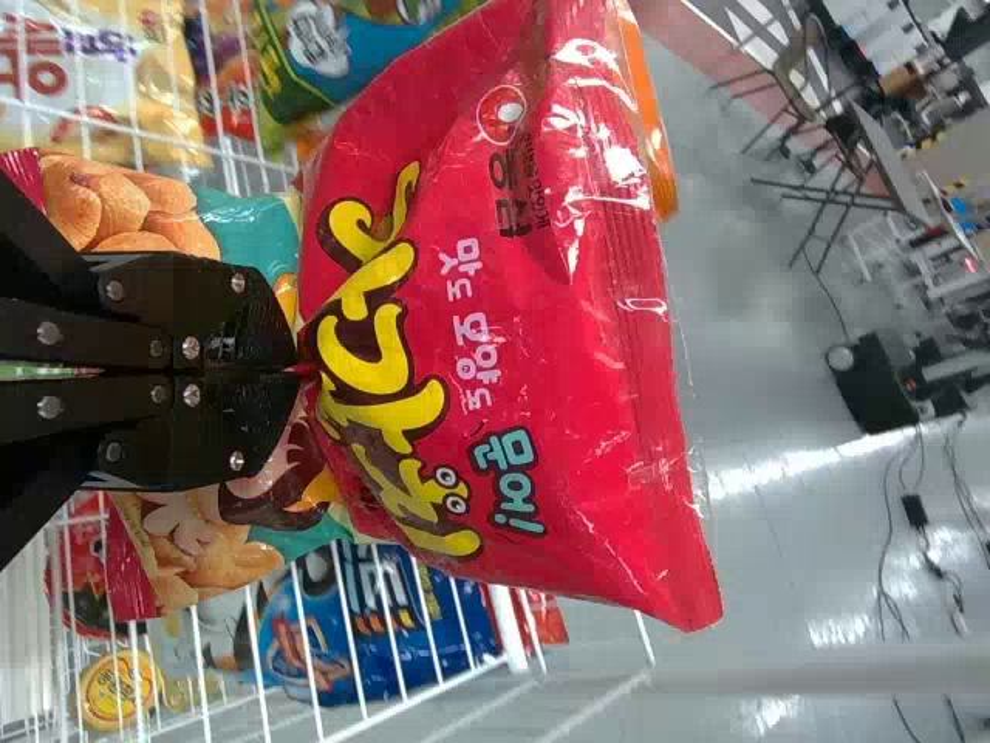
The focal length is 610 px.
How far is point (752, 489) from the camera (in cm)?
275.6
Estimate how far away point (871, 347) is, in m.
3.375
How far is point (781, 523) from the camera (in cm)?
278.5
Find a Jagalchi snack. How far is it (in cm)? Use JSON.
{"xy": [486, 301], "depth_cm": 14.5}
